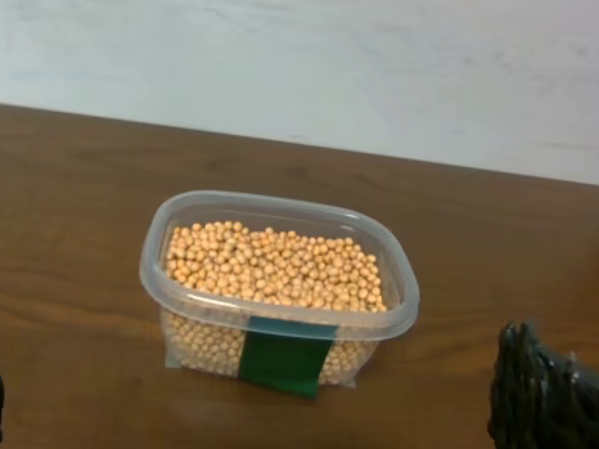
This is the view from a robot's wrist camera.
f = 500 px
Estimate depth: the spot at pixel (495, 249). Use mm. Approx. 519 millimetres.
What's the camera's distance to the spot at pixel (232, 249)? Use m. Approx. 0.318 metres.
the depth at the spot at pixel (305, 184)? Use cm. Approx. 54.0 centimetres.
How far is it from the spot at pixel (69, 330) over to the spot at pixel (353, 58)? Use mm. Approx. 435 millimetres.
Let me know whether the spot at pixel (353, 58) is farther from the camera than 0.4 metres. Yep.
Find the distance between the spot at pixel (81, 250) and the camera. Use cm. Approx. 37.1 centimetres.
